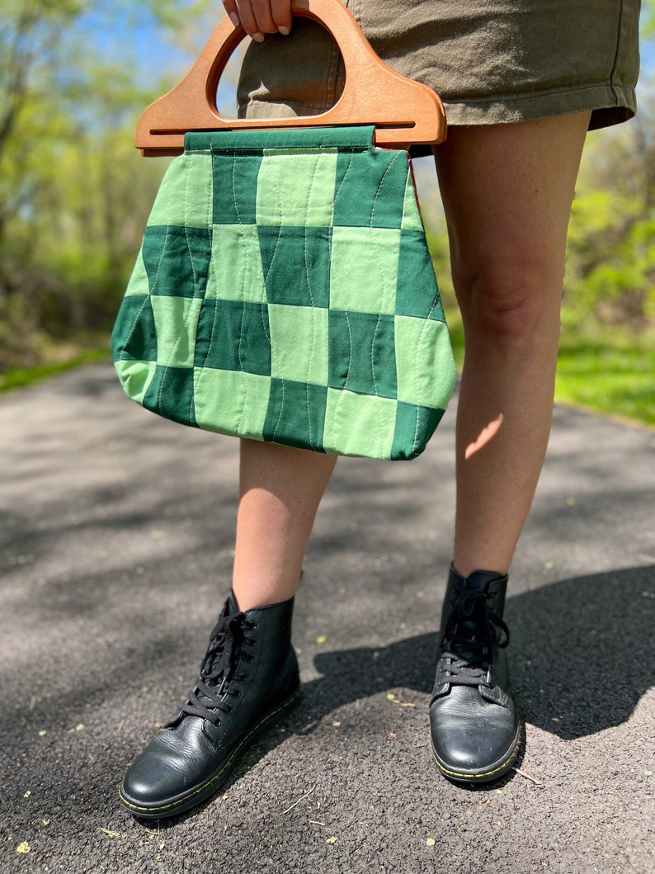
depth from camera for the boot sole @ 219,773 Somewhere near 976 mm.
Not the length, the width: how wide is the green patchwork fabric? Somewhere near 319 mm.
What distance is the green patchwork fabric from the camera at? 961 mm.
